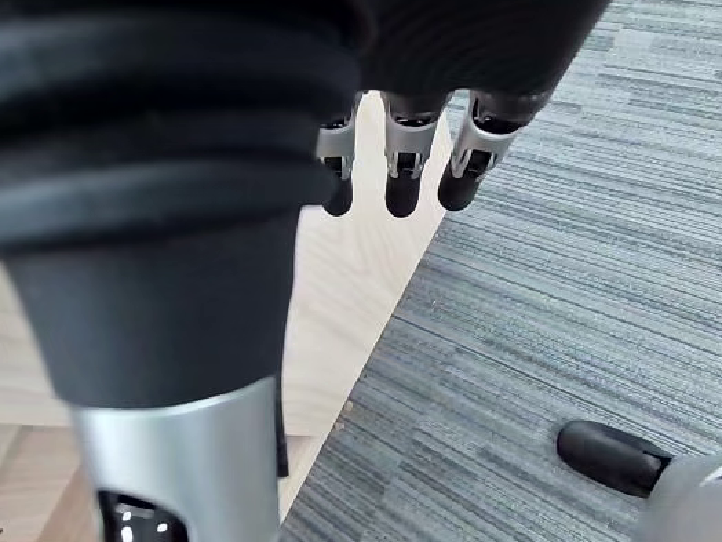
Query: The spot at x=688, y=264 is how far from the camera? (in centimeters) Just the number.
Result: 55.3
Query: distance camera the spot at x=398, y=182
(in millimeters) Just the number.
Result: 184
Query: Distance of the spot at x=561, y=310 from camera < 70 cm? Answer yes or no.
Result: Yes
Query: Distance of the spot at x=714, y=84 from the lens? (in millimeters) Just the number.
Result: 626
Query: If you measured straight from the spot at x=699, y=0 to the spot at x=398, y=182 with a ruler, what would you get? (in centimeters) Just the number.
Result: 80.3
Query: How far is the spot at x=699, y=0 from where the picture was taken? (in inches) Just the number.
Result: 26.8
